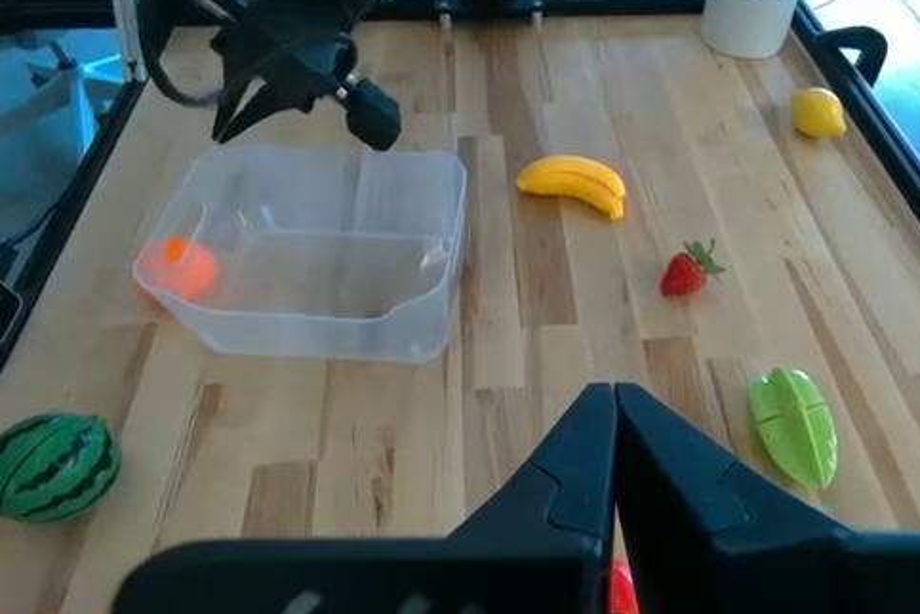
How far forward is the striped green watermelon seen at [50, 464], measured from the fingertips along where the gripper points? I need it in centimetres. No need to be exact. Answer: 18 cm
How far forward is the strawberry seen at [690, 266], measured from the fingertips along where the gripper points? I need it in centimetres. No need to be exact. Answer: 36 cm
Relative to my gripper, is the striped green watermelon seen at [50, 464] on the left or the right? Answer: left
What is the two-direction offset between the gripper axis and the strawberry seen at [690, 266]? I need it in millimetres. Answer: right 92 mm; down 84 mm
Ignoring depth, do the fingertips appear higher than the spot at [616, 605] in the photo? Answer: yes
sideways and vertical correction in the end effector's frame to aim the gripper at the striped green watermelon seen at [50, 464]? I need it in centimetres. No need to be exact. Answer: left 28 cm; down 14 cm
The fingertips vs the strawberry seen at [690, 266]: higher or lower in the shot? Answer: lower
